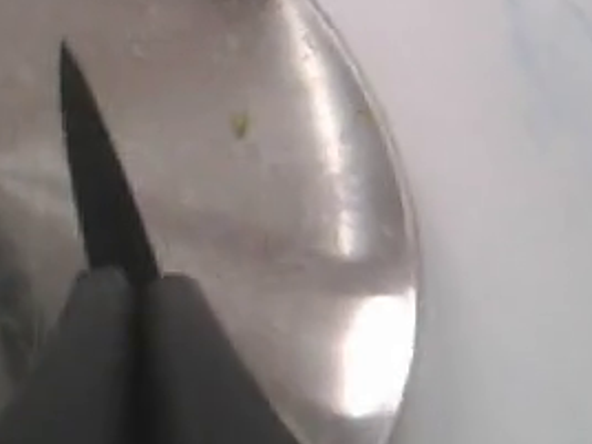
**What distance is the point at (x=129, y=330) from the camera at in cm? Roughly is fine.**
10

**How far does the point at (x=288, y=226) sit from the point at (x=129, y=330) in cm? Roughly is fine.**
22

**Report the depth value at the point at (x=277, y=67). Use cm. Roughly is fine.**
35

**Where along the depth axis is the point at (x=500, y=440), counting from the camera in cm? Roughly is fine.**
32

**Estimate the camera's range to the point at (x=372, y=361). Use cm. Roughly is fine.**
31

